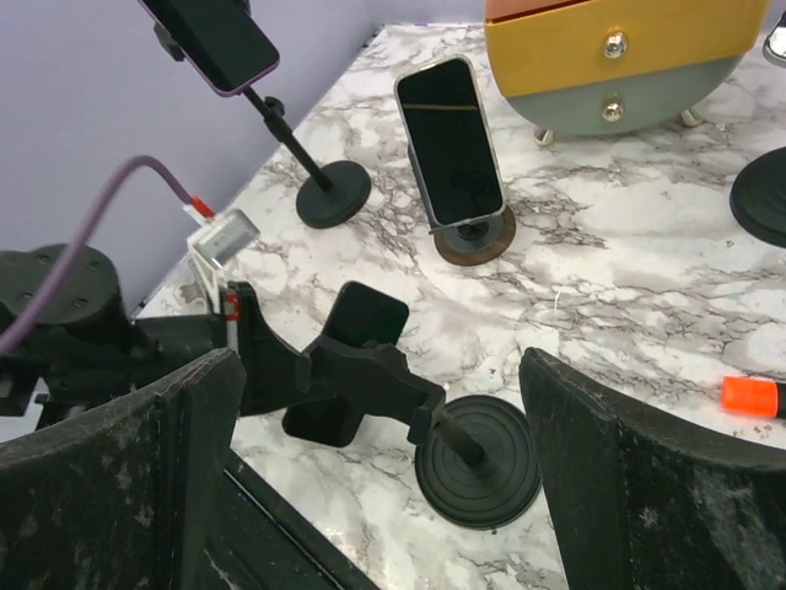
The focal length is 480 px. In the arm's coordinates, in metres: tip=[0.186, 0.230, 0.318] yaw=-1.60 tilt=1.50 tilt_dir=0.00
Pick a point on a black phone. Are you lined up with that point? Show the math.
Black phone: pixel (364, 316)
Going straight down, the gripper lands at: (531, 529)
Gap right in the image ≈ -0.105 m
Gap up in the image ≈ 0.167 m
Image right, in the arm's axes = (cos(yaw), sin(yaw)) = (cos(-1.60), sin(-1.60)) = (-0.029, -1.000)
Image up, in the arm's axes = (-sin(yaw), cos(yaw)) = (1.000, -0.029)
Move = gap right × image right + gap up × image up = -0.105 × (-0.029, -1.000) + 0.167 × (1.000, -0.029) = (0.170, 0.100) m
New position = tip + move = (0.186, 0.230) + (0.170, 0.100) = (0.356, 0.330) m
Length of the move = √(0.170² + 0.100²) = 0.197 m
Lined up (within 0.02 m)? 0.197 ≥ 0.02, so no
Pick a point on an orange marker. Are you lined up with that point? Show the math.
Orange marker: pixel (749, 396)
Going straight down, the gripper lands at: (531, 529)
Gap right in the image ≈ 0.177 m
Gap up in the image ≈ 0.074 m
Image right, in the arm's axes = (cos(yaw), sin(yaw)) = (cos(-1.60), sin(-1.60)) = (-0.029, -1.000)
Image up, in the arm's axes = (-sin(yaw), cos(yaw)) = (1.000, -0.029)
Move = gap right × image right + gap up × image up = 0.177 × (-0.029, -1.000) + 0.074 × (1.000, -0.029) = (0.069, -0.179) m
New position = tip + move = (0.186, 0.230) + (0.069, -0.179) = (0.255, 0.051) m
Length of the move = √(0.069² + (-0.179)²) = 0.192 m
Lined up (within 0.02 m)? 0.192 ≥ 0.02, so no
